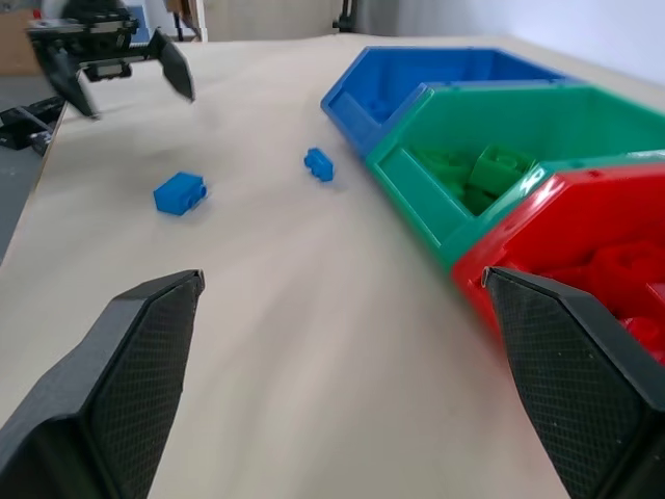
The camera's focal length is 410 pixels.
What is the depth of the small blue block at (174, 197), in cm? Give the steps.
Actual size: about 3.6 cm
Opposite edges: (158, 210), (201, 178)
Size in the image = sqrt((201 - 158)^2 + (210 - 178)^2) = 54 px
Distance from the camera = focal length * actual size / size in the image = 410 * 3.6 / 54 = 27.3 cm
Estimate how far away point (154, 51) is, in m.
0.353
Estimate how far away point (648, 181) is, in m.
0.188
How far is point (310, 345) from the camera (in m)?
0.194
